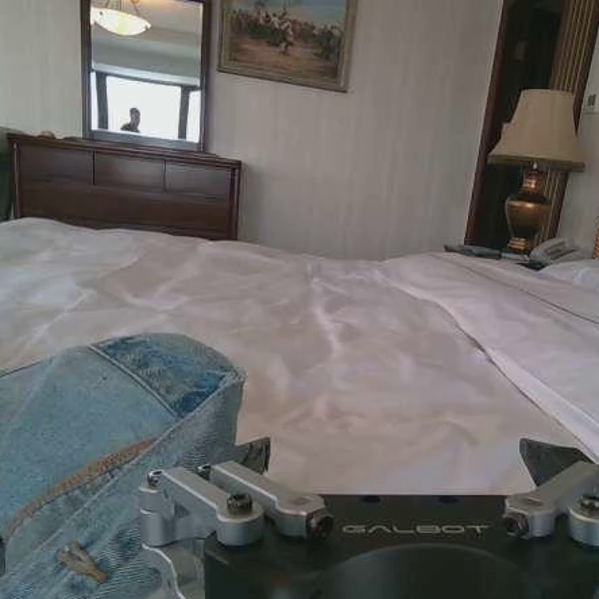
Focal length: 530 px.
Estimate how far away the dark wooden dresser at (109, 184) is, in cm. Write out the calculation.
True size: about 111.0 cm
Edges: (14, 176), (238, 197)
Size in pixels = sqrt((238 - 14)^2 + (197 - 176)^2) = 225 px
Distance = focal length * true size / size in pixels = 530 * 111.0 / 225 = 261.5 cm
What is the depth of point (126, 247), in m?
1.205
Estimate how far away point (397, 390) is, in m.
0.606
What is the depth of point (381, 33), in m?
3.234
